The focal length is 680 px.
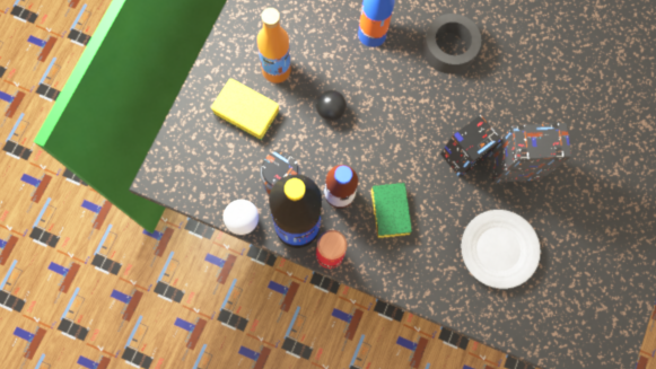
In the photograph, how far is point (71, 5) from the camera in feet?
7.22

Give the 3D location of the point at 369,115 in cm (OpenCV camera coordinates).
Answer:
(8.7, -14.2, 140.7)

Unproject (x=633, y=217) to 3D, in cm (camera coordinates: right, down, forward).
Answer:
(61.9, 6.6, 137.0)

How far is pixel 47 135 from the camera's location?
1.19 m

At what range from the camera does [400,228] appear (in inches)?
52.07

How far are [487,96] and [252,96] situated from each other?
49.0 cm

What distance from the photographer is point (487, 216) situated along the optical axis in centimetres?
134.6

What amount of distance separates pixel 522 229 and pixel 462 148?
219 mm

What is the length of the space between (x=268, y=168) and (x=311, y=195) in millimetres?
207

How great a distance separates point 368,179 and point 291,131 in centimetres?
18.6

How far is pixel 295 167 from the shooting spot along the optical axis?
1.27 metres

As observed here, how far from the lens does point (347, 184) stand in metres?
1.24

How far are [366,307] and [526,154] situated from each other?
2.983 ft

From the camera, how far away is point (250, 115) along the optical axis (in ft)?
4.46

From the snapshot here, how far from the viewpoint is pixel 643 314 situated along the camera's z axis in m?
1.32

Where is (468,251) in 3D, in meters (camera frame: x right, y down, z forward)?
(0.275, 0.131, 1.329)

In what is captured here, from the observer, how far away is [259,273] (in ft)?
6.58
